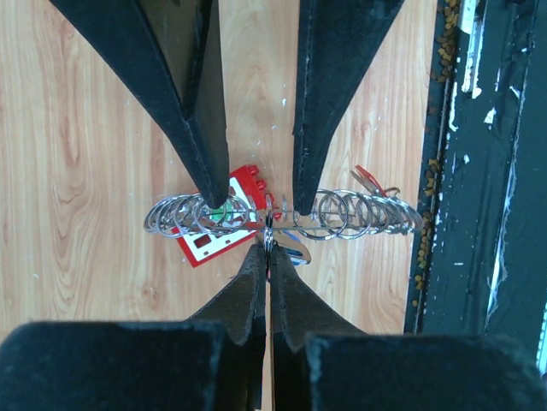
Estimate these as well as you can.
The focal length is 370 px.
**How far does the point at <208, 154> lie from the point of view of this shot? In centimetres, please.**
10.6 cm

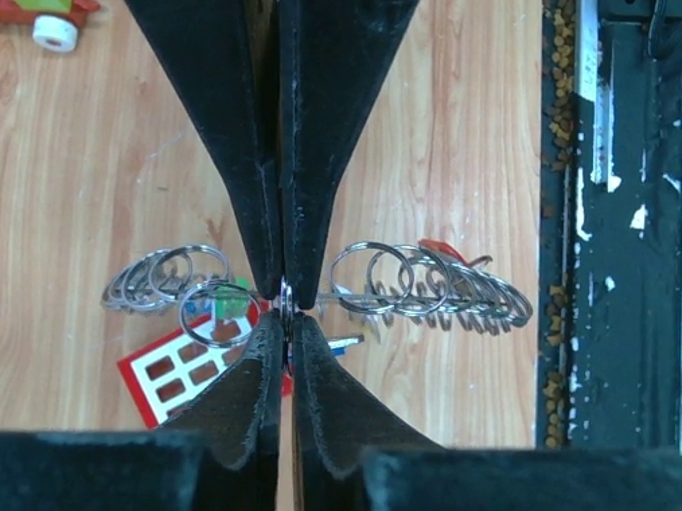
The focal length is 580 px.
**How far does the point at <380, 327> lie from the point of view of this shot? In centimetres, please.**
36.5 cm

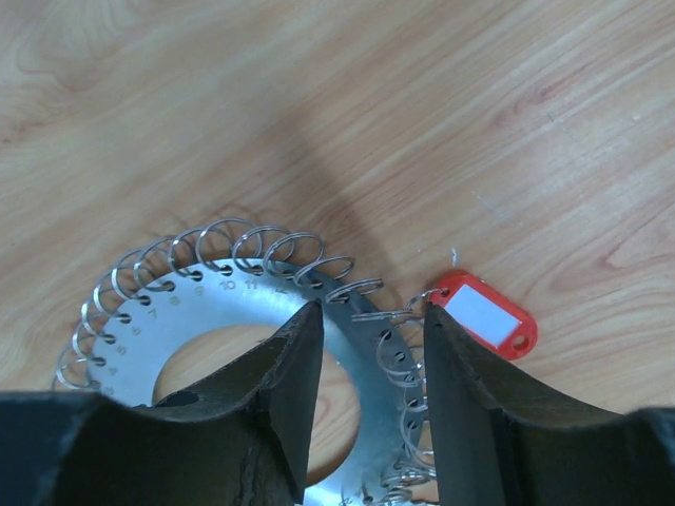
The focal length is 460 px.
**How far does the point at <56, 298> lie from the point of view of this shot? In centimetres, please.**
19.2 cm

